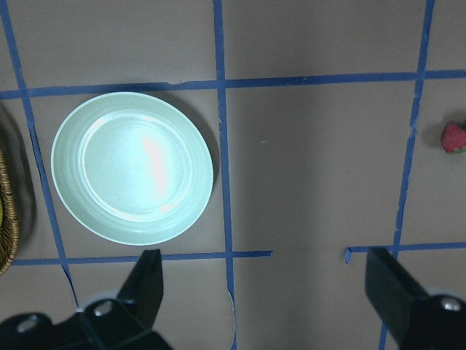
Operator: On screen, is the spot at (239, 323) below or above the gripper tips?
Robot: below
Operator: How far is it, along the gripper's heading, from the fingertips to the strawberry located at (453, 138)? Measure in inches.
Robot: 10.5 in
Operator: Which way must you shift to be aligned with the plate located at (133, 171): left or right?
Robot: left
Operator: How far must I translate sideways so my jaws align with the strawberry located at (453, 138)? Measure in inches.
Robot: right by 9.5 in
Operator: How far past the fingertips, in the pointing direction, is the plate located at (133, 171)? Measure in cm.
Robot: 27.6 cm
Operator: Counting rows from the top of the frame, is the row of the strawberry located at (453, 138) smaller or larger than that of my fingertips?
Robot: smaller
